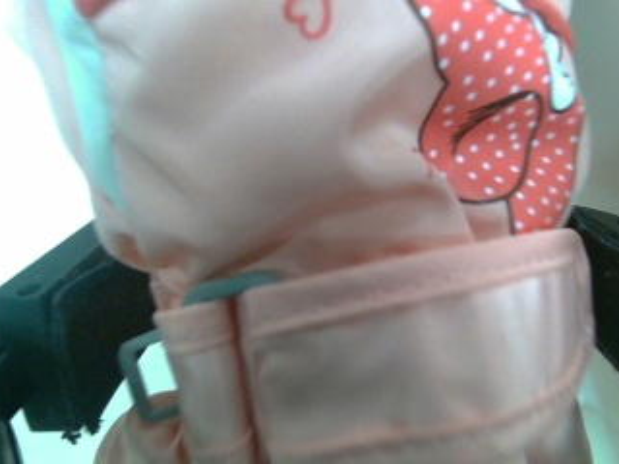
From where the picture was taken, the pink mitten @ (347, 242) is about 42 mm away.
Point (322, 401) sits 41 mm from the camera.
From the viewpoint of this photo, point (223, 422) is 44 mm away.
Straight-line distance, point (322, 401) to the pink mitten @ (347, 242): 16 mm.
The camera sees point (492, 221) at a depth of 46 mm.
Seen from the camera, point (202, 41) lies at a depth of 36 mm.
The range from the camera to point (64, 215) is 137 mm.
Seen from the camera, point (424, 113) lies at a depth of 41 mm.
